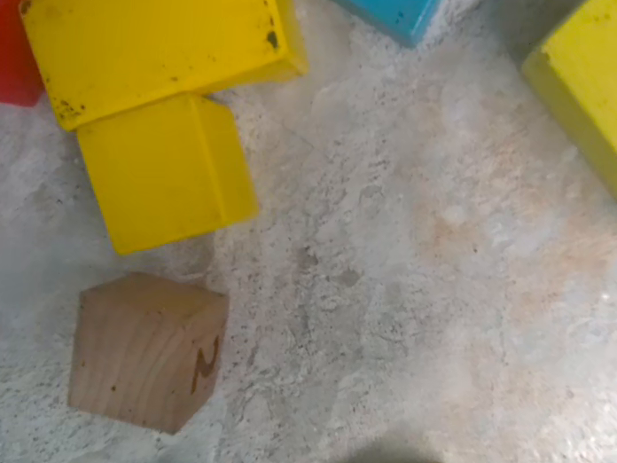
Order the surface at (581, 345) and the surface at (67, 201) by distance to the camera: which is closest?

The surface at (581, 345)

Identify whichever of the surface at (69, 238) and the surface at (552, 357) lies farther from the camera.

The surface at (69, 238)

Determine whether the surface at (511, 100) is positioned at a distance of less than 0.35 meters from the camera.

Yes

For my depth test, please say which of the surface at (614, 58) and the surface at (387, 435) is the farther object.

The surface at (387, 435)

